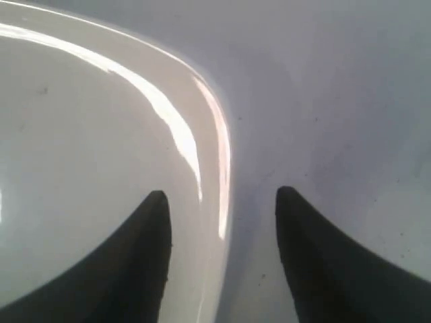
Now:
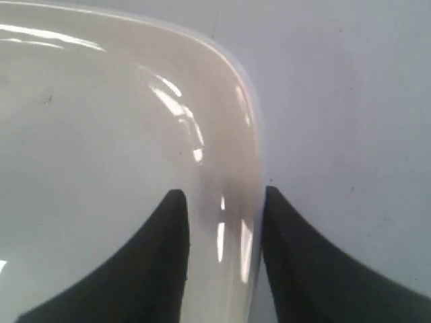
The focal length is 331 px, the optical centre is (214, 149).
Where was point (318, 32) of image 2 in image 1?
out of view
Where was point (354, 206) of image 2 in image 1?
[295, 148]
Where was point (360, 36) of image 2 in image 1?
out of view
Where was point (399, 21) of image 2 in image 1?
out of view
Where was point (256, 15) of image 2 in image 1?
out of view
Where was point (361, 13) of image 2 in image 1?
out of view
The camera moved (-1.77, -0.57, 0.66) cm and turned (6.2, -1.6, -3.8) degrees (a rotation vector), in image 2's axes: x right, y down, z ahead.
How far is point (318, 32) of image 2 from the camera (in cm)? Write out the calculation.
In image 1: out of view, so can't triangulate
Depth ≈ 13.9 cm
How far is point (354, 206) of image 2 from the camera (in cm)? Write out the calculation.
In image 1: (295, 148)
Lens distortion: small
Without the rotation = (295, 148) rotated by (-6.2, 1.6, 3.8) degrees = (304, 190)
Shift in x = 304 - 354 = -50 px
Pixels from centre = 304 - 214 = 90 px
Depth = (focal length * move right - pixels from centre * move ahead) / shift = (331 * (-1.77) - 90 * 0.66) / (-50) = (-585.87 - 59.4) / (-50) = -645.27 / (-50) = 12.9 cm
